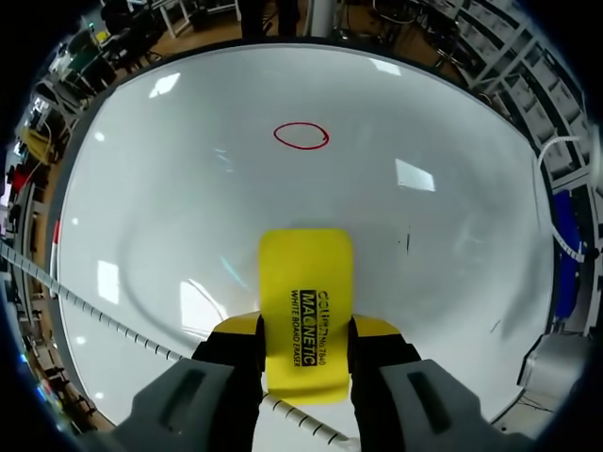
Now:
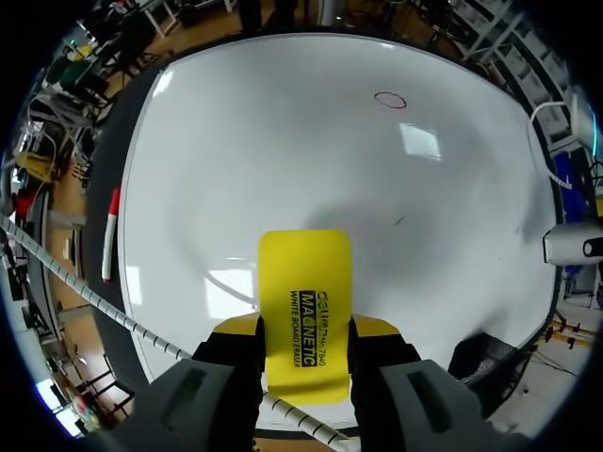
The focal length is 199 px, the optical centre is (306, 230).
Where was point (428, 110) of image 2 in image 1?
[368, 149]
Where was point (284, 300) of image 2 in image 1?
moved
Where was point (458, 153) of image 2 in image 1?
[410, 225]
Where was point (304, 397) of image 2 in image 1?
moved
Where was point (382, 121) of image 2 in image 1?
[267, 175]
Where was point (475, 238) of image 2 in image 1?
hidden
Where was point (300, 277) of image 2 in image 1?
moved
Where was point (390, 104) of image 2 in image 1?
[295, 143]
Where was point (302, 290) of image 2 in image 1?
moved
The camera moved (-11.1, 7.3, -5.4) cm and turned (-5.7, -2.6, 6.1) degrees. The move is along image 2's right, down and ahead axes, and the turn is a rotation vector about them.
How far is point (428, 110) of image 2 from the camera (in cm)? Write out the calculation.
Same point in image 1: (368, 149)
Lens distortion: too large to triangulate
Estimated depth: about 18.8 cm
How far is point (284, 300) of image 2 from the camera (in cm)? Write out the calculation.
Same point in image 1: it moved, so can't triangulate
Estimated depth: about 9.1 cm
